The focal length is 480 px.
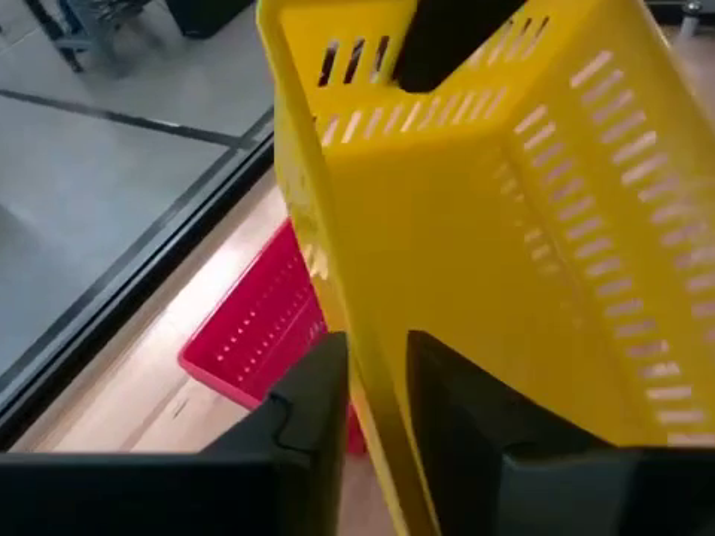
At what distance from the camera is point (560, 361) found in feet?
0.625

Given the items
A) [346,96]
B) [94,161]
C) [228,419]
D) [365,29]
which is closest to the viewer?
[365,29]

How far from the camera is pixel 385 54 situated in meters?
0.168

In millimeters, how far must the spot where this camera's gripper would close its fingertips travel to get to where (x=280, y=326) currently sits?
229

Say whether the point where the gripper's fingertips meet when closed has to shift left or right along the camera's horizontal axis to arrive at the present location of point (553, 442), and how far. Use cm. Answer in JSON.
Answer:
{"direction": "right", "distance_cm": 1.9}

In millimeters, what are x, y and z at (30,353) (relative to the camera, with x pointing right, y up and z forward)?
(-1236, -323, 1753)

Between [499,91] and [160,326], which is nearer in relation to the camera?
[499,91]

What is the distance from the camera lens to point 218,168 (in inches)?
87.49

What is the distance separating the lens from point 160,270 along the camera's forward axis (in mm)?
422

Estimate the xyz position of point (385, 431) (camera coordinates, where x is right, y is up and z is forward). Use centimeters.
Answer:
(0.5, -3.3, 9.7)

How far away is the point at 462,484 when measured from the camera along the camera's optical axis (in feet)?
0.229

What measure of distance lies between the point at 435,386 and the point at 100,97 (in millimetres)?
3669

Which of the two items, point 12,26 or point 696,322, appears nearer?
point 696,322

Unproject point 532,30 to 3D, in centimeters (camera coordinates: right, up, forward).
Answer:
(6.6, 9.0, 18.5)

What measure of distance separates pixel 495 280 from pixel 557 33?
99 mm

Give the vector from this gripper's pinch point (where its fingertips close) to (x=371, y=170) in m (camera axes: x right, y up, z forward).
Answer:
(0.000, 0.060, 0.088)

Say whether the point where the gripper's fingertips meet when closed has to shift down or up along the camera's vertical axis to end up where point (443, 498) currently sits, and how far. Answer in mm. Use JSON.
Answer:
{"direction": "down", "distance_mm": 17}

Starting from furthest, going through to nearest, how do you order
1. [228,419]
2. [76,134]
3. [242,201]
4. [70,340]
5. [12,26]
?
[12,26] → [76,134] → [242,201] → [70,340] → [228,419]

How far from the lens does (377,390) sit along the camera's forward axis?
10.0 cm

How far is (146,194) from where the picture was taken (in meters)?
2.259

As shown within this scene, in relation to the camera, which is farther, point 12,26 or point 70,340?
point 12,26

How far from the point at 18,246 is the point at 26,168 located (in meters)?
0.744

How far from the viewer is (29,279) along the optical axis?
2.063 m

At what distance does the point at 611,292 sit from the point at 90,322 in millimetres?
382

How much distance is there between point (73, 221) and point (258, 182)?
2.193 meters

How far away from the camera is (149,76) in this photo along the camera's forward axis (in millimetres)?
3139

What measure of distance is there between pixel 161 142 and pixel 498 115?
2652 millimetres
